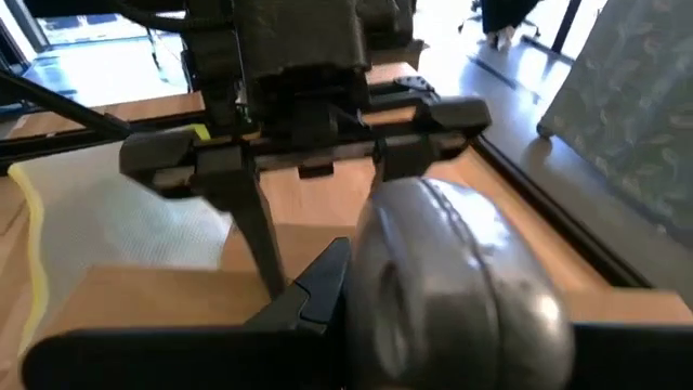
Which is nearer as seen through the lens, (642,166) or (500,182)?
(500,182)

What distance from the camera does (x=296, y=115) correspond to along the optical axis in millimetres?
177

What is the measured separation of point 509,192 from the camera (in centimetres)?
46.4

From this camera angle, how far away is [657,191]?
1.354 m

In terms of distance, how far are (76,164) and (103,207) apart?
0.085 m

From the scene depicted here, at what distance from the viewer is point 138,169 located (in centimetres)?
16.3

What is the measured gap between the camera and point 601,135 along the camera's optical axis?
1539 millimetres

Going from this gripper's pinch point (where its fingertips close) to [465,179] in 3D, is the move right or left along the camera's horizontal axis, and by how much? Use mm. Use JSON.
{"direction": "right", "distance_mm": 153}

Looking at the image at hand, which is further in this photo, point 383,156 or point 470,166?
point 470,166

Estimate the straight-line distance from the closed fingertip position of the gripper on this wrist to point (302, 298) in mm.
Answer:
46

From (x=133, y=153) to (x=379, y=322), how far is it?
15.1 centimetres

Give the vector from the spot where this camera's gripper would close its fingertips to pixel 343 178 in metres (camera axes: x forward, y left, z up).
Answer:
(0.363, 0.014, 0.042)

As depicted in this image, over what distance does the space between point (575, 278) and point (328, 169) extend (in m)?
0.313

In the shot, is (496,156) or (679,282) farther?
(679,282)

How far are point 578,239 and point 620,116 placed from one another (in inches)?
55.86

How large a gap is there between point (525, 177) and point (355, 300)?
476 millimetres

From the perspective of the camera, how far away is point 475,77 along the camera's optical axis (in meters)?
2.511

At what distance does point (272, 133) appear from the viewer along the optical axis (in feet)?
0.604

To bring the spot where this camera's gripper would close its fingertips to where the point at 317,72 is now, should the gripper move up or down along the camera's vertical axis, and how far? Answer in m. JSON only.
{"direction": "up", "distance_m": 0.067}

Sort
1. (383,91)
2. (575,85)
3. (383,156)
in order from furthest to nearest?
(575,85), (383,91), (383,156)

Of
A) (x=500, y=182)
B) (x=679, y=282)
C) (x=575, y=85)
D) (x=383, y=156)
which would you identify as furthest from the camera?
(x=575, y=85)

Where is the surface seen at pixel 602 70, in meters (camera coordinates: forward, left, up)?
(1.496, -1.109, 0.538)

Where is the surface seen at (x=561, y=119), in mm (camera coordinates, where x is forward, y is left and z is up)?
(1738, -1079, 379)

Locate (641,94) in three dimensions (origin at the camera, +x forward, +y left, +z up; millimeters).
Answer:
(1354, -1157, 393)

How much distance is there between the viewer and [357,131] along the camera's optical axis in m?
0.190

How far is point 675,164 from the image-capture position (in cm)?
128.0

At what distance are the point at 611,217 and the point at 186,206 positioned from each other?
66.18 inches
